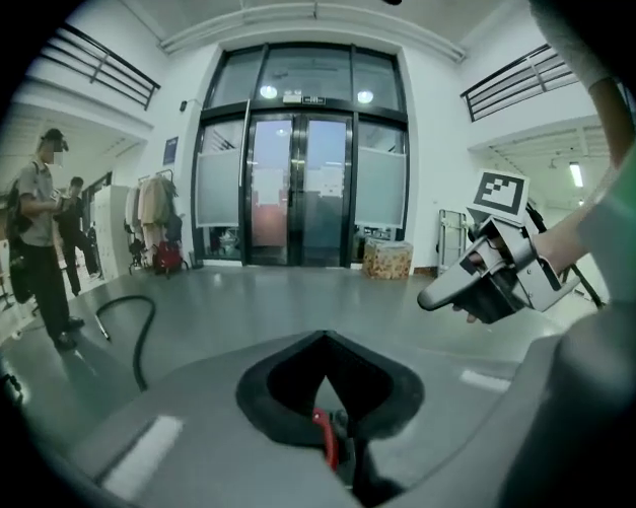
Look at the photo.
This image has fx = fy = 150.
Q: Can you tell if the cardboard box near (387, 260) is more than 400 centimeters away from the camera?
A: No
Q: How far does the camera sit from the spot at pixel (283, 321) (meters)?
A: Around 1.071 meters
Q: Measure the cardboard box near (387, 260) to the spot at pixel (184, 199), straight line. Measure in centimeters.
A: Around 310.7 centimeters
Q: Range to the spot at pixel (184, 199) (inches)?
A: Around 72.7 inches
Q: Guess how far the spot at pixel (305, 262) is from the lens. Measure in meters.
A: Around 2.365 meters
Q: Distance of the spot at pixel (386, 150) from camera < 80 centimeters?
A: No
